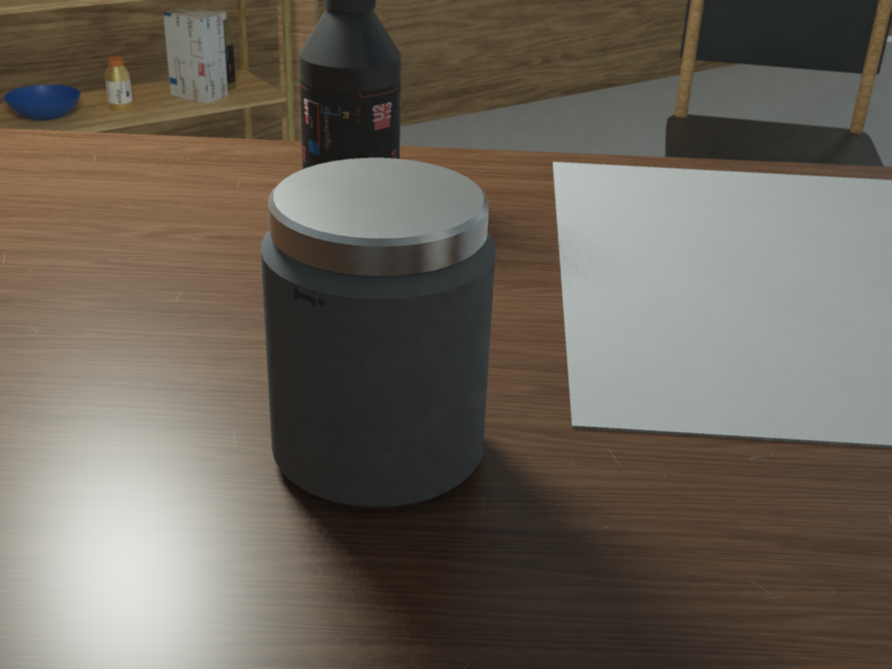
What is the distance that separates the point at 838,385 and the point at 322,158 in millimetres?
318

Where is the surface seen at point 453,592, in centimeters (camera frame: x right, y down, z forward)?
(0.3, 9.0, 37.9)

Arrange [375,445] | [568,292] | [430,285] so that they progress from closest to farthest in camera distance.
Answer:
[430,285]
[375,445]
[568,292]

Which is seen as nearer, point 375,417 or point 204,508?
point 375,417

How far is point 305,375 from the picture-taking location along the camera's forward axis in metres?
0.390

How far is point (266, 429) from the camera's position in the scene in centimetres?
46.2

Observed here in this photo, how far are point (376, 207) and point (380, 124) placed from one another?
10.35 inches

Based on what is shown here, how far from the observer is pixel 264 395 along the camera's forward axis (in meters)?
0.484

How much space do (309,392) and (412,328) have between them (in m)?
0.048

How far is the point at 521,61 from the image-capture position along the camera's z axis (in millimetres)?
3889

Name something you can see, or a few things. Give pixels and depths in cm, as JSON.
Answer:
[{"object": "jar", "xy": [377, 329], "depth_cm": 37.2}]

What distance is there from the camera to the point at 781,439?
0.467 m

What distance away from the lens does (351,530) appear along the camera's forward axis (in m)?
0.406

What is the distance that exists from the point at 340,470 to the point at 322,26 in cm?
31.5

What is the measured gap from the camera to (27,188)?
0.683 metres

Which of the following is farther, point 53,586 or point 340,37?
point 340,37

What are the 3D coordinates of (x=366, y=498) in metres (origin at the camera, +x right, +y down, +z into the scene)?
(-0.030, 0.062, 0.408)

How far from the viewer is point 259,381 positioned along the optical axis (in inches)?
19.47
